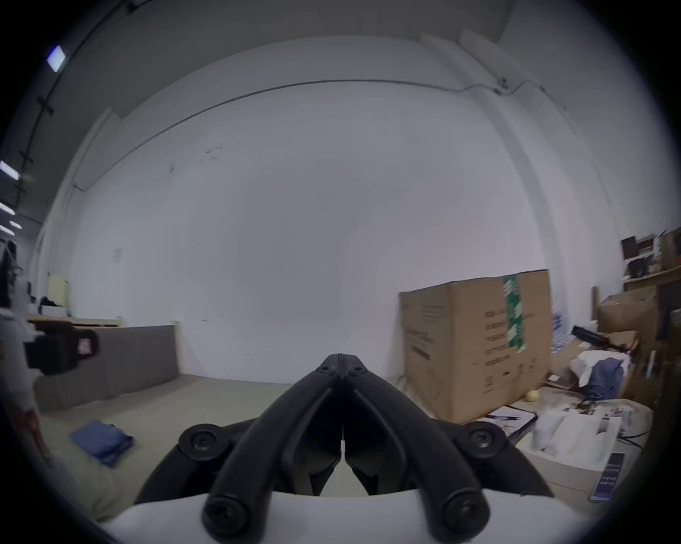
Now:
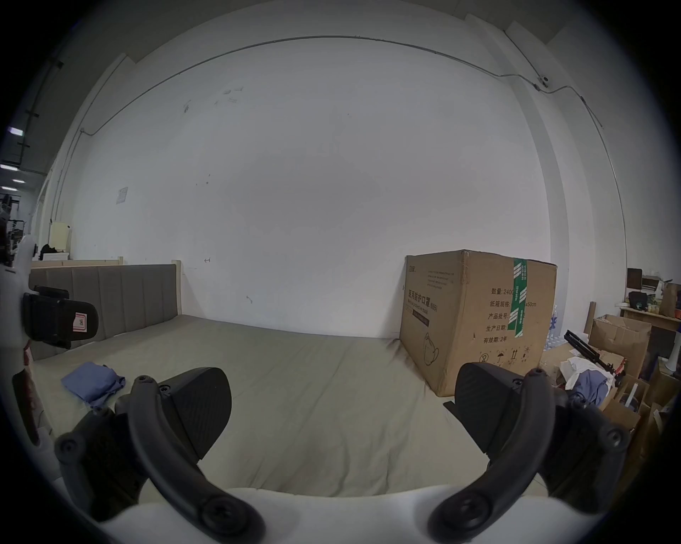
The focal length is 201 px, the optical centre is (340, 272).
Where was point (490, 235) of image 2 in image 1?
[477, 255]
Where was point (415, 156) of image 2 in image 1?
[392, 193]
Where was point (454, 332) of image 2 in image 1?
[453, 363]
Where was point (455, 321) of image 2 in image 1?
[453, 352]
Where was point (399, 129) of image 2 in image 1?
[373, 169]
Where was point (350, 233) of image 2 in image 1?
[340, 280]
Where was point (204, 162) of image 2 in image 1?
[192, 222]
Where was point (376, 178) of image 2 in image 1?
[357, 222]
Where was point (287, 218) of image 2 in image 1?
[276, 272]
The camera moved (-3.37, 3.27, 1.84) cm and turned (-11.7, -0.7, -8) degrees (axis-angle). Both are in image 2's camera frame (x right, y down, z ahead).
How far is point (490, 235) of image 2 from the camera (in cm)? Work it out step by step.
Match in image 1: (477, 255)
Lens distortion: too large to triangulate
Estimated depth ≈ 114.4 cm
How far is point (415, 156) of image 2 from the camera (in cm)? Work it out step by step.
Match in image 1: (392, 193)
Lens distortion: too large to triangulate
Estimated depth ≈ 112.3 cm
